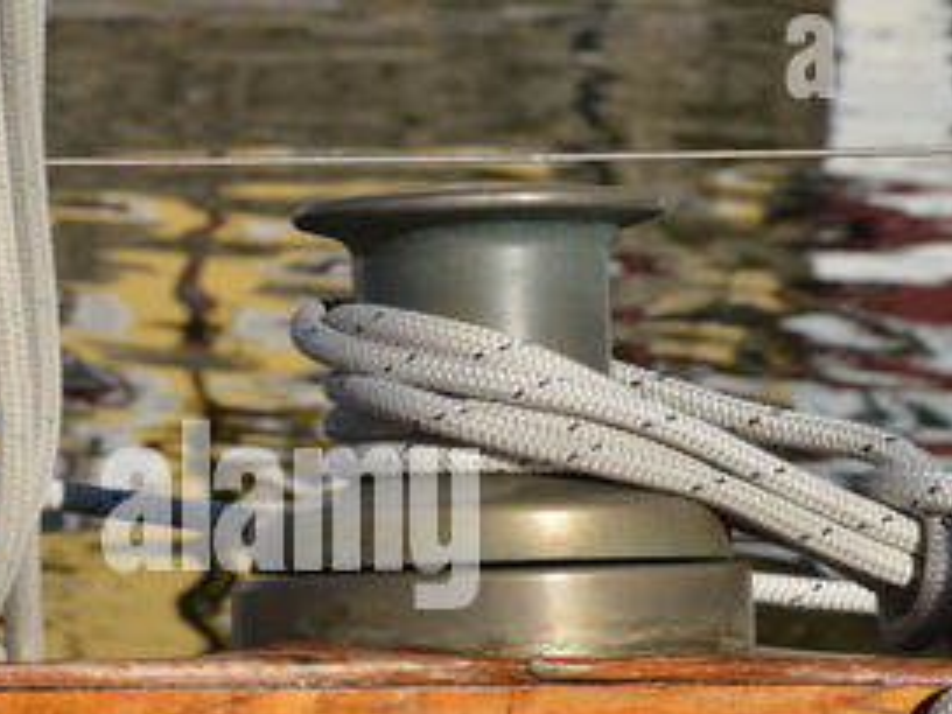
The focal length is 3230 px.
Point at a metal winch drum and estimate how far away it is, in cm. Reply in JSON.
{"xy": [526, 523], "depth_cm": 86.6}
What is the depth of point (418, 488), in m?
0.88
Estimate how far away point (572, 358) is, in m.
0.91
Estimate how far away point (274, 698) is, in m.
0.82
